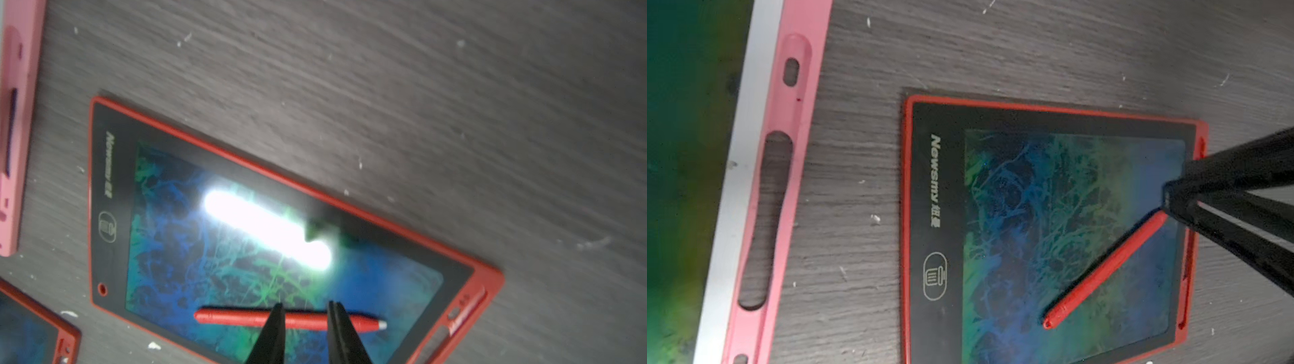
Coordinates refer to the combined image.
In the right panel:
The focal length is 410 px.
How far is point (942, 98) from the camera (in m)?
0.170
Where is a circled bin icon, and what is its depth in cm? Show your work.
Pixel: (935, 275)
Edge pixels: (934, 253), (934, 300)
Size in pixels = 300 - 253 = 47 px
Physical size: about 2.0 cm
Distance from the camera = focal length * physical size / size in pixels = 410 * 2.0 / 47 = 17.4 cm
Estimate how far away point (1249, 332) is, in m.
0.348
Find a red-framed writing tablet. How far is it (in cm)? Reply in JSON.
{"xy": [1024, 242], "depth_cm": 20.4}
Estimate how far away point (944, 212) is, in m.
0.178
